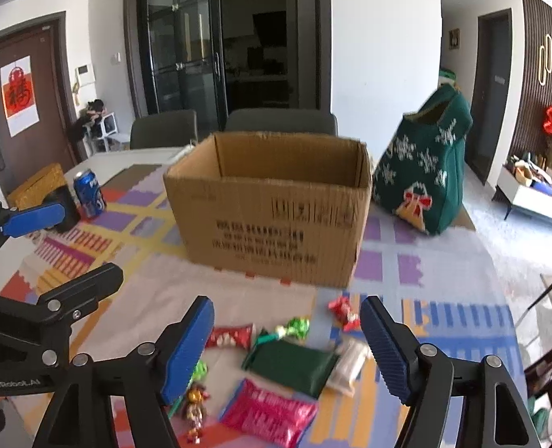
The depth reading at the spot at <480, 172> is 218 cm.
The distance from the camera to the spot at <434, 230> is 35 cm.
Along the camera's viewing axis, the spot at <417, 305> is 28 cm out.
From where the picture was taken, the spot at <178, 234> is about 42 cm away.
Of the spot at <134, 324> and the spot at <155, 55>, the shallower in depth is the spot at <134, 324>.
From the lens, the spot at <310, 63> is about 132 cm away.
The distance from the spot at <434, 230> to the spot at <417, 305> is 15 cm.
